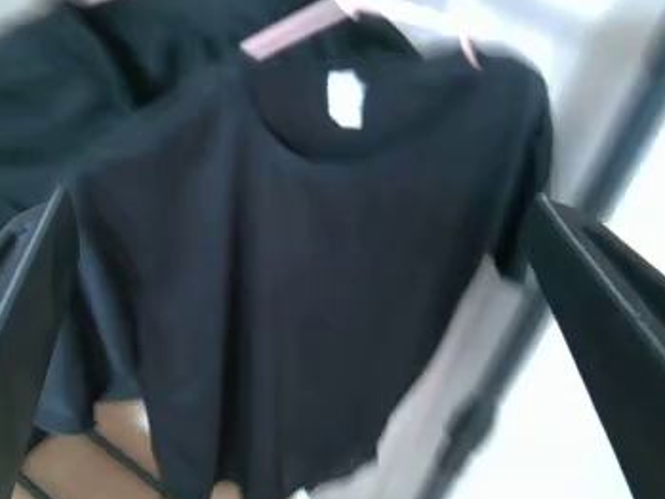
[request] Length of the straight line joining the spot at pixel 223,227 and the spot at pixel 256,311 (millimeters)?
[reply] 92 millimeters
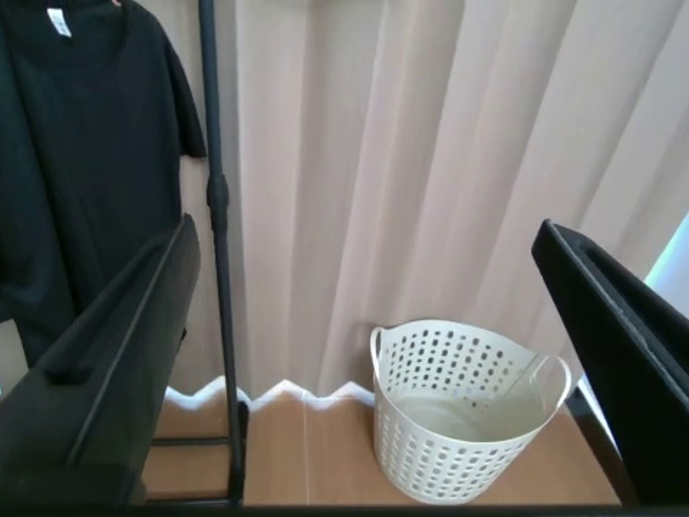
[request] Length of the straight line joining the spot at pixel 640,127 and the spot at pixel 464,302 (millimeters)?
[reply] 537 millimeters
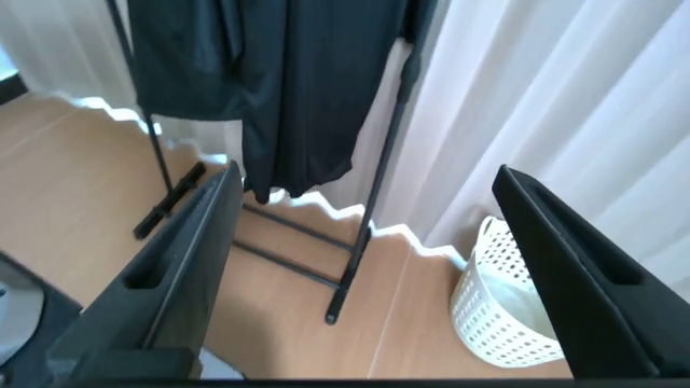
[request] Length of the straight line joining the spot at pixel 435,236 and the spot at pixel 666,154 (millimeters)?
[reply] 698 millimeters
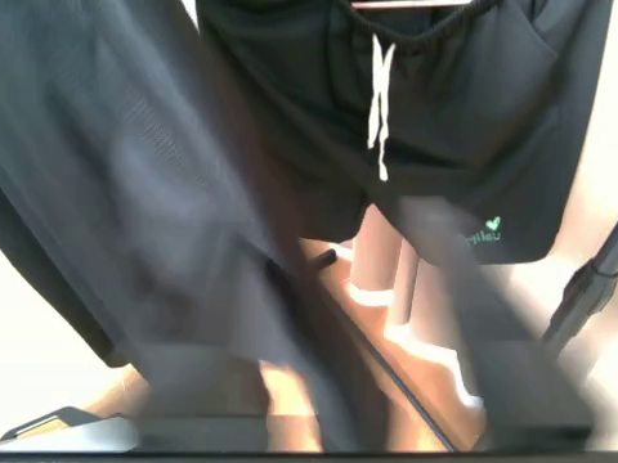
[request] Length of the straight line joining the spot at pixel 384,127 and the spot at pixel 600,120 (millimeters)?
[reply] 254 millimeters
